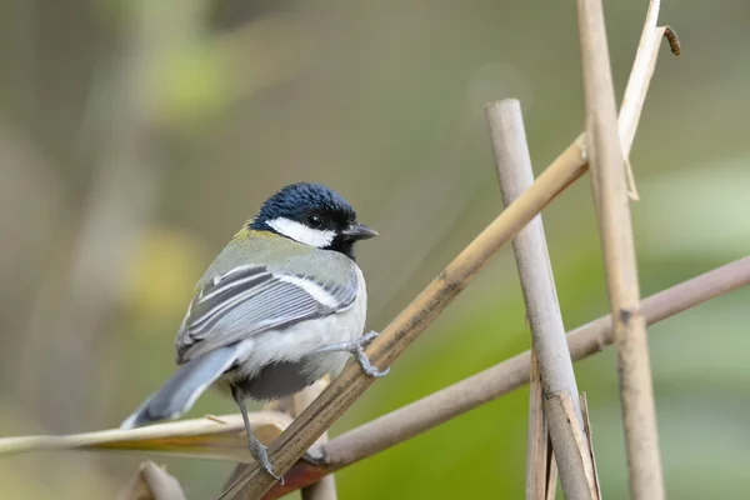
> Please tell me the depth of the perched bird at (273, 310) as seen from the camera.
39.9 cm
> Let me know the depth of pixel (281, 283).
42.1 cm
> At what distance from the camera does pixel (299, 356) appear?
40.4 cm
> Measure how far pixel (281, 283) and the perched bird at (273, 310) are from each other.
2.3 cm
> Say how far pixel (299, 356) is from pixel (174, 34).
16.8 cm
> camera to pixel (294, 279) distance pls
42.6 cm
